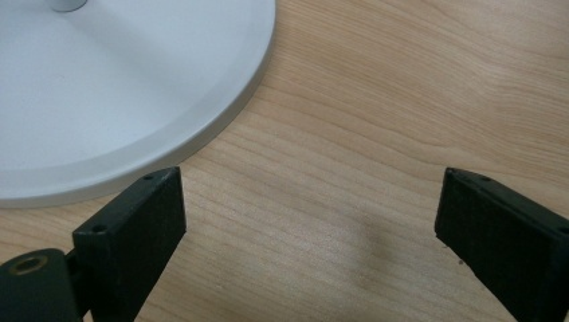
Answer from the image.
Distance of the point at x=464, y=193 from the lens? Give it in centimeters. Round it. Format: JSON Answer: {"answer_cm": 8}
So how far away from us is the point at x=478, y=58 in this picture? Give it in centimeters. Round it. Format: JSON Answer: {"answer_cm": 16}
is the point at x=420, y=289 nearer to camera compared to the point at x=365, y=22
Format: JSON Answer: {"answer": true}
